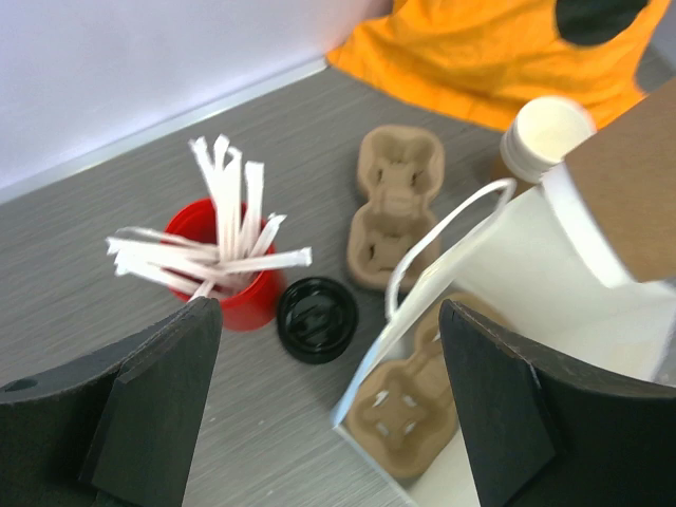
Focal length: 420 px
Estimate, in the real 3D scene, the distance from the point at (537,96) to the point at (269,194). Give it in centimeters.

39.7

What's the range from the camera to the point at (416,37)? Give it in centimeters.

55.4

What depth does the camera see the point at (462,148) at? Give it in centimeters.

60.1

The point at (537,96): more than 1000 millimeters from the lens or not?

no

